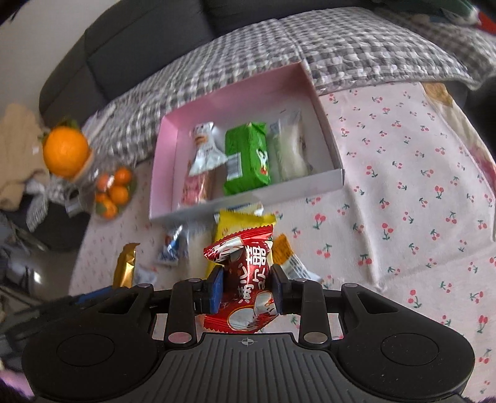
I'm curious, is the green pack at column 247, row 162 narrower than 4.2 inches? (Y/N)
Y.

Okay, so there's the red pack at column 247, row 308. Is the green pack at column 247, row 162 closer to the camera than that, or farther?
Farther.

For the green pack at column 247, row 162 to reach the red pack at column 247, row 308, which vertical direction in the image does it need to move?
Down.

